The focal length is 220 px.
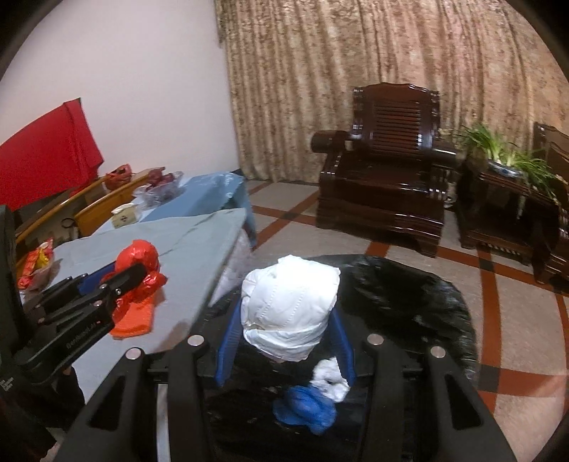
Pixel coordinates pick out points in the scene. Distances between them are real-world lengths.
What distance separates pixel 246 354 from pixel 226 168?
259.9 centimetres

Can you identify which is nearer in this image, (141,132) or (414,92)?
(414,92)

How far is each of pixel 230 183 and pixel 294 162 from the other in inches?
53.66

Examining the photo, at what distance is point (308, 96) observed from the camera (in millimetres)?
1794

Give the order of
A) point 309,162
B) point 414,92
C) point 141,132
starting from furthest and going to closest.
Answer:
point 309,162, point 141,132, point 414,92

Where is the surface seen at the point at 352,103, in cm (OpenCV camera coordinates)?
(53.8, -110.3, 141.7)

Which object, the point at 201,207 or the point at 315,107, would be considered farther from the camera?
the point at 315,107

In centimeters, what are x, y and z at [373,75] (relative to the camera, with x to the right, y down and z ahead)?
(73.1, -136.9, 129.0)

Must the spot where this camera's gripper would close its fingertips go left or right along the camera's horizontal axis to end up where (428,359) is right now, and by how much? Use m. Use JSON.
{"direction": "right", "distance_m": 0.050}

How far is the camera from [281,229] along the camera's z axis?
1531mm

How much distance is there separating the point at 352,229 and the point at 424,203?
1.759 feet

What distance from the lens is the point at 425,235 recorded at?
1.02m

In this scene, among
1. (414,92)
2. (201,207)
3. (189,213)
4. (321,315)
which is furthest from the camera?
(414,92)

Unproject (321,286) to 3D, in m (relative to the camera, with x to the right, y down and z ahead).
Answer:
(0.017, 0.021, 0.102)

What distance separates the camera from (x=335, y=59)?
4.584 feet

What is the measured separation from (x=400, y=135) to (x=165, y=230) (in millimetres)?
1630

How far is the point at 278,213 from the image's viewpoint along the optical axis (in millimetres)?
1751

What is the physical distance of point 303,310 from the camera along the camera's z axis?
98 mm

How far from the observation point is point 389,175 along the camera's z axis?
3.987 ft

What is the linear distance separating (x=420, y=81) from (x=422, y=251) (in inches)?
53.03

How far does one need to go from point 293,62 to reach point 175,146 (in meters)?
1.48

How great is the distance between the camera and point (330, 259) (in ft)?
1.11

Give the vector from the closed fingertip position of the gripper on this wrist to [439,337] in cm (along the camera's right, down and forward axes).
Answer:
(17.9, 7.4, 6.1)

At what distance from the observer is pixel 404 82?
118.5 cm

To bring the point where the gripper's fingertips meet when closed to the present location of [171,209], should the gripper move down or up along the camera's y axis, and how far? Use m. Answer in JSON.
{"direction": "up", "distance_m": 0.166}

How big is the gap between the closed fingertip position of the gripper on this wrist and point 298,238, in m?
1.28

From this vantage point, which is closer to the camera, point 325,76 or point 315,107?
point 325,76
